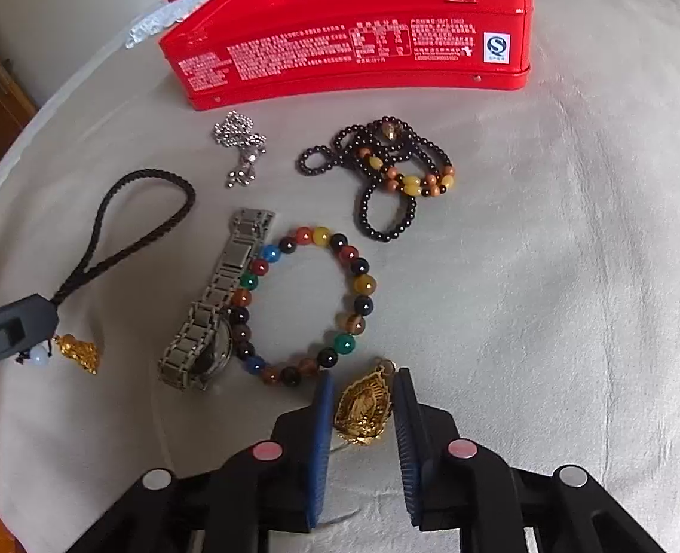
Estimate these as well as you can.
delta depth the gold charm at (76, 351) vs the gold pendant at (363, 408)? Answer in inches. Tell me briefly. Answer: Roughly 0.8 inches.
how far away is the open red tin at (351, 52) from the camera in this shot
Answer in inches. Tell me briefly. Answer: Roughly 7.6 inches.
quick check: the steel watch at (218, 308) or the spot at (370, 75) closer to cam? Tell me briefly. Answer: Should be the steel watch at (218, 308).
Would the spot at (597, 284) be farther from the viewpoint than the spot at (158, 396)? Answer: nope
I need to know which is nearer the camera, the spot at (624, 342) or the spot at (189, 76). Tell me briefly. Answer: The spot at (624, 342), by the look of it.
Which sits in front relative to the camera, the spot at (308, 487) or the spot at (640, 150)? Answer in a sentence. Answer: It's the spot at (308, 487).
